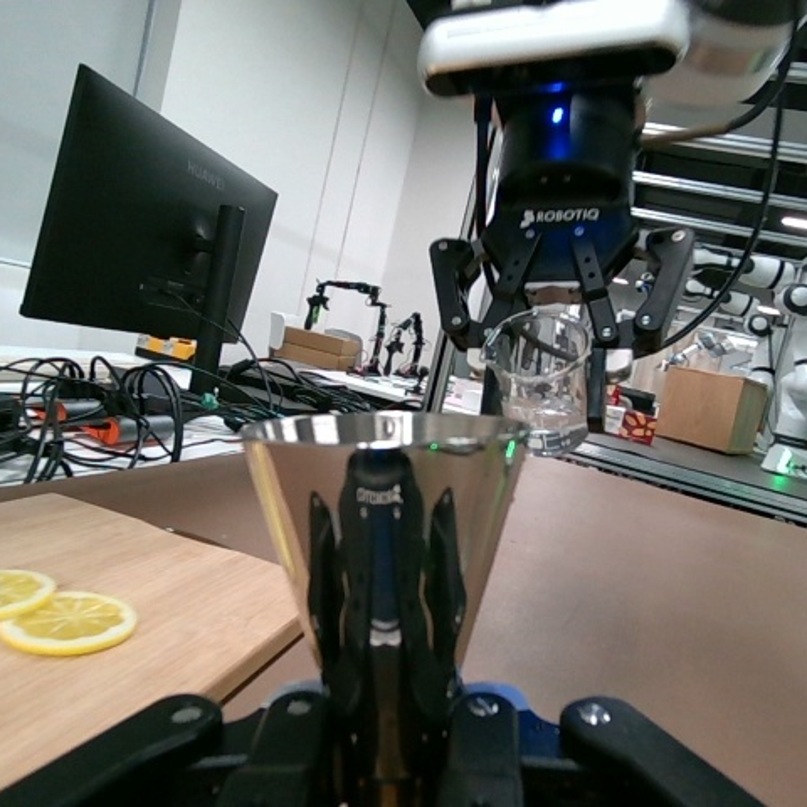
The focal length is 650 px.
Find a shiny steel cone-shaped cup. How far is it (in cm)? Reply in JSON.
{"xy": [385, 503], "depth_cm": 8.5}
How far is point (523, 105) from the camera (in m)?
0.297
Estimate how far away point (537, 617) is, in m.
0.507
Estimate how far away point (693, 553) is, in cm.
84.5
